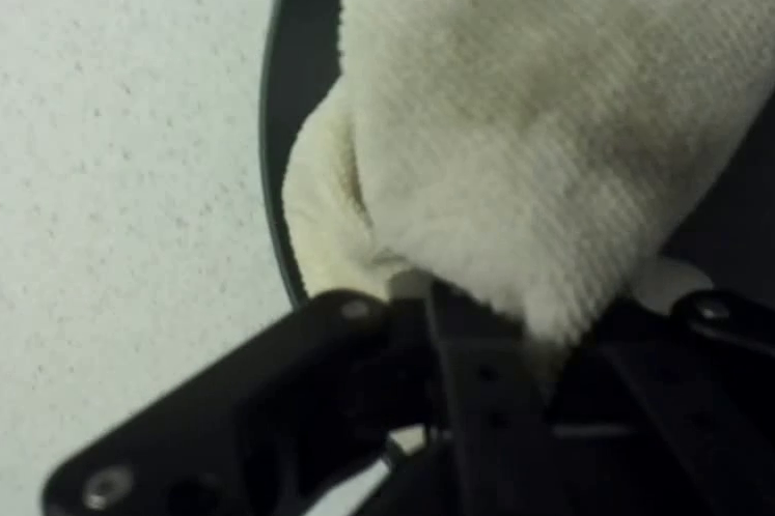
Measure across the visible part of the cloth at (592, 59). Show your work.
Physical size ≈ 7.4 cm
Endpoints: (341, 15), (772, 92)
Apparent size = √((772 - 341)² + (92 - 15)²) = 438 px
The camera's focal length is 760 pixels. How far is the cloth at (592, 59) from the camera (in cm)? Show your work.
Distance = focal length · physical size / apparent size = 760 · 7.4 / 438 = 12.8 cm
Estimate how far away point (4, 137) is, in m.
0.296
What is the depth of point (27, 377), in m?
0.324
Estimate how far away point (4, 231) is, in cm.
30.9
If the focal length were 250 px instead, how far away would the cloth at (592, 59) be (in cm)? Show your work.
Distance = focal length · physical size / apparent size = 250 · 7.4 / 438 = 4.2 cm
